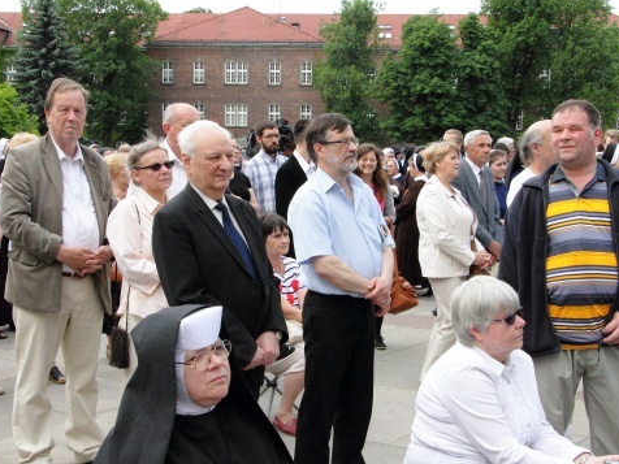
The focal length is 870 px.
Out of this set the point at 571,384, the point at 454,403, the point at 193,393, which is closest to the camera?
the point at 193,393

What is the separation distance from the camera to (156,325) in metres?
2.82

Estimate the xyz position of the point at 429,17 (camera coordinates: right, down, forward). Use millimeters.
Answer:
(8588, -15323, 62288)

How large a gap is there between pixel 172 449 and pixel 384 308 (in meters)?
2.19

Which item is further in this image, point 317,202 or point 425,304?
point 425,304

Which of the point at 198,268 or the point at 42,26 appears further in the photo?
the point at 42,26

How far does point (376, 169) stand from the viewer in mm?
9191

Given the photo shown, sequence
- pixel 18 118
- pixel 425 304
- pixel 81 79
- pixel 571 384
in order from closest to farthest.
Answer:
pixel 571 384 → pixel 425 304 → pixel 18 118 → pixel 81 79

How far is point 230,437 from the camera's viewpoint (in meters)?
3.06

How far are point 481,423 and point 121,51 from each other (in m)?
72.2

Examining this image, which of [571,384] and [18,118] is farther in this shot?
[18,118]

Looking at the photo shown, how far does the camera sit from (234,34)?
7851 cm

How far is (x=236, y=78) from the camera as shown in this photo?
78.8m

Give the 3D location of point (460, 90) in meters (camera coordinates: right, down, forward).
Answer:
(10.22, -9.57, 58.87)

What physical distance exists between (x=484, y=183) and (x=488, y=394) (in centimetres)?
531

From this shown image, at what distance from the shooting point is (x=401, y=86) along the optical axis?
60.9 m

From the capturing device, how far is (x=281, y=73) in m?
78.2

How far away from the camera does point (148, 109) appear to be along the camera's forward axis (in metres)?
77.2

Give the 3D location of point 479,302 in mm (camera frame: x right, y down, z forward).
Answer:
(697, 288, 3579)

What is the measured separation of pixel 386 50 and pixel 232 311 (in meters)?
72.5

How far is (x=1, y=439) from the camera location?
599 centimetres

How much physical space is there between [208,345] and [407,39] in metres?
60.6

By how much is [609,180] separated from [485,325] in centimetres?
121
